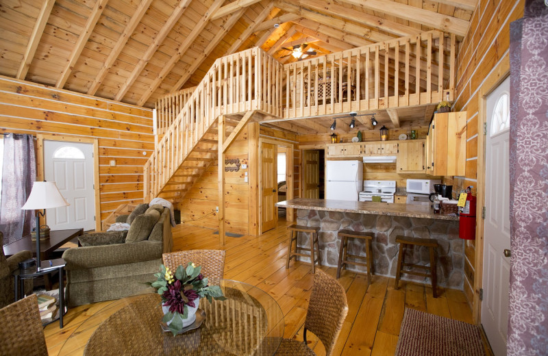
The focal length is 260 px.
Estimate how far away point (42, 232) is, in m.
3.252
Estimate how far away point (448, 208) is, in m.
2.744
